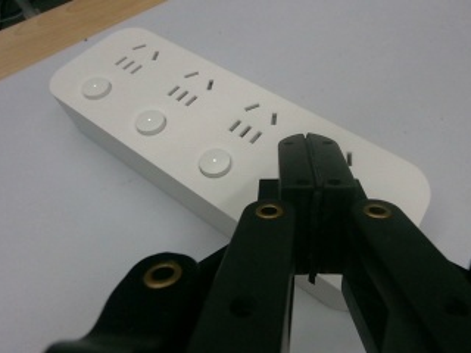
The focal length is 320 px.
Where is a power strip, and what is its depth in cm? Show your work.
Pixel: (187, 121)
Edges: (202, 217), (265, 90)
Size in the image = √((265 - 202)² + (217 - 90)²) = 142 px
Real size ≈ 7.3 cm
Distance from the camera = focal length × real size / size in the image = 320 × 7.3 / 142 = 16.5 cm
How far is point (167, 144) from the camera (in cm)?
15.3
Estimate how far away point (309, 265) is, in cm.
9.0
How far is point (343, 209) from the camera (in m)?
0.084
